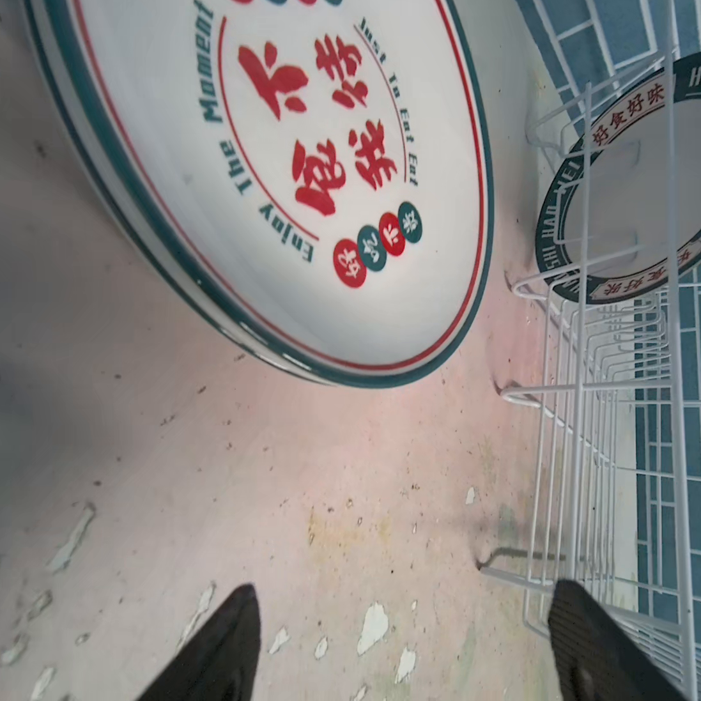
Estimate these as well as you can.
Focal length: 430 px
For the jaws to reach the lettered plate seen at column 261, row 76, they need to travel 4.7 centimeters to the left, 10.1 centimeters up and 11.1 centimeters forward.
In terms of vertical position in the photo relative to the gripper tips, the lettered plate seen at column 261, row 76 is further up.
